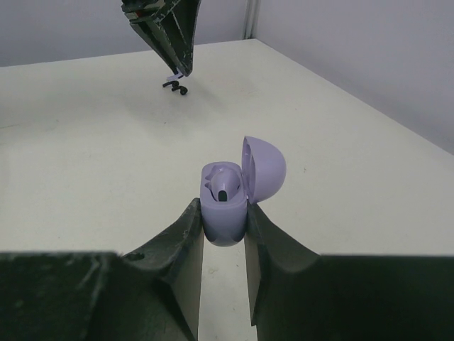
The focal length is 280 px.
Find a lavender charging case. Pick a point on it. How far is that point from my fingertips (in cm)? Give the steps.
Where the fingertips would meet: at (225, 205), depth ≈ 14.9 cm
Lavender charging case: at (229, 185), depth ≈ 11.9 cm
Forward = object depth - fingertip depth = 11.9 - 14.9 = -3.0 cm
Right of the fingertips ≈ 0.2 cm
Down from the fingertips ≈ -1.2 cm
Total distance = √(forward² + right² + down²) = √((-3.0)² + 0.2² + (-1.2)²) = 3.2 cm
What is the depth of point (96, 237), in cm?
29.2
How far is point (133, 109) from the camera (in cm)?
47.3
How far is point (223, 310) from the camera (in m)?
0.256
